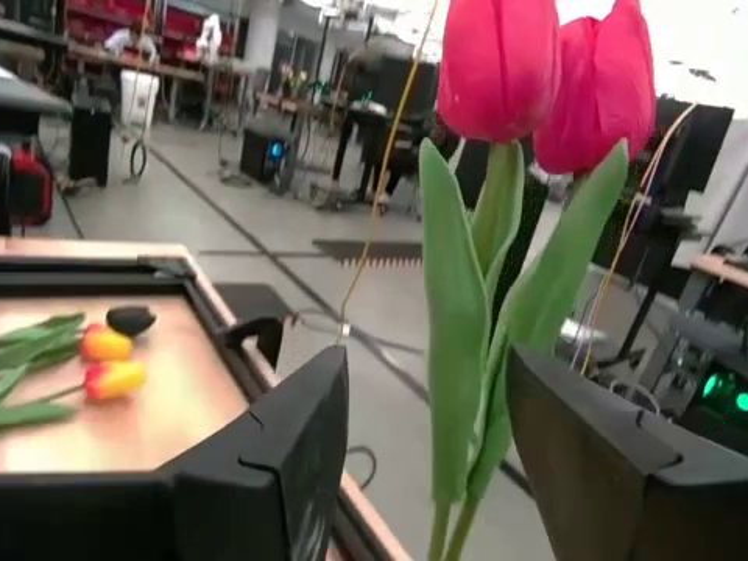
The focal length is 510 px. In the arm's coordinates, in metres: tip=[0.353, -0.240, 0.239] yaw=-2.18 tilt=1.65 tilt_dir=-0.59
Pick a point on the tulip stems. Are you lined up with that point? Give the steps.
Tulip stems: at (476, 343)
Spot straight below the gripper: below the picture
Gap right in the picture ≈ 0.018 m
Gap up in the picture ≈ 0.033 m
Picture right, in the arm's axes = (cos(yaw), sin(yaw)) = (cos(-2.18), sin(-2.18)) = (-0.572, -0.820)
Picture up, in the arm's axes = (-sin(yaw), cos(yaw)) = (0.820, -0.572)
Move = gap right × picture right + gap up × picture up = 0.018 × (-0.572, -0.820) + 0.033 × (0.820, -0.572) = (0.017, -0.034) m
Goal = tip + move = (0.353, -0.240) + (0.017, -0.034) = (0.370, -0.274) m
Length of the move = √(0.017² + (-0.034)²) = 0.038 m
Lined up (within 0.02 m)? 0.038 ≥ 0.02, so no
